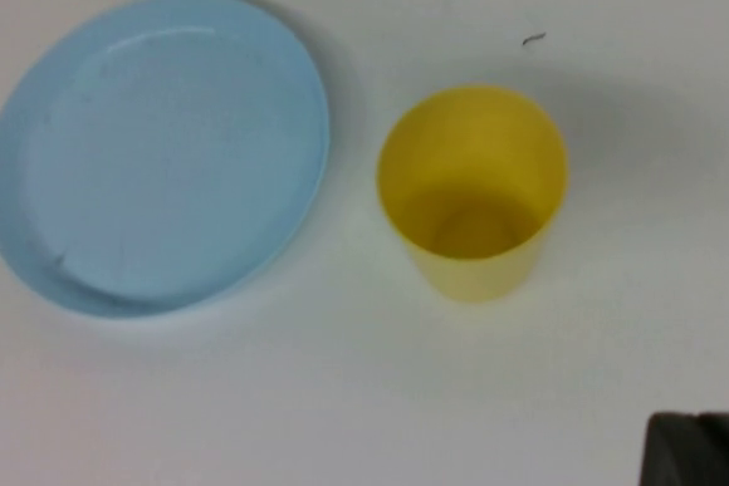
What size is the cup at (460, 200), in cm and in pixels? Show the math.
Physical size ≈ 8.9 cm
Endpoints: (426, 278), (509, 91)
Size in pixels = √((509 - 426)² + (278 - 91)²) = 205 px
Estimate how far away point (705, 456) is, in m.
0.10
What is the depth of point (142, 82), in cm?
45.0
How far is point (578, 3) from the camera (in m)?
0.43
